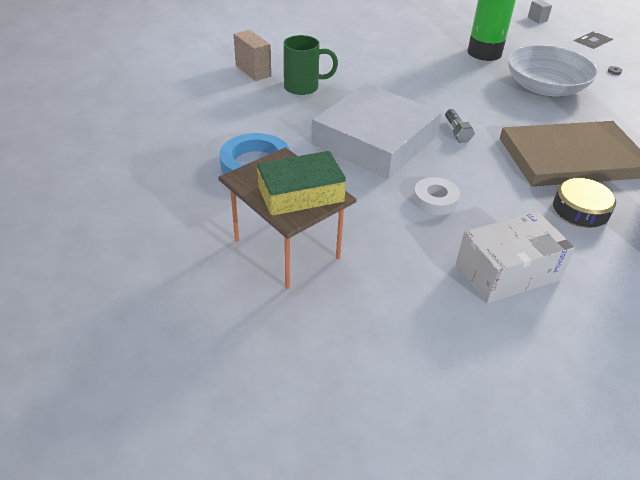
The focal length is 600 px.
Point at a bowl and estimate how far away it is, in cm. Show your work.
Location: (551, 70)
Endpoints: (510, 70), (597, 70)
Size in the image = 597 − 510 = 87 px
Physical size ≈ 18.0 cm
Depth = focal length × physical size / size in the image = 600 × 18.0 / 87 = 124.1 cm
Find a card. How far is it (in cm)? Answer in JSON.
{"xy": [593, 40], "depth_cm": 138.5}
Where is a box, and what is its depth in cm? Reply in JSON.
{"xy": [572, 152], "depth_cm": 99.9}
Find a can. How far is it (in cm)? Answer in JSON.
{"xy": [584, 203], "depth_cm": 88.3}
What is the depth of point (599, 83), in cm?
123.3
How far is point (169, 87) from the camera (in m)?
1.168
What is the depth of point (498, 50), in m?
1.283
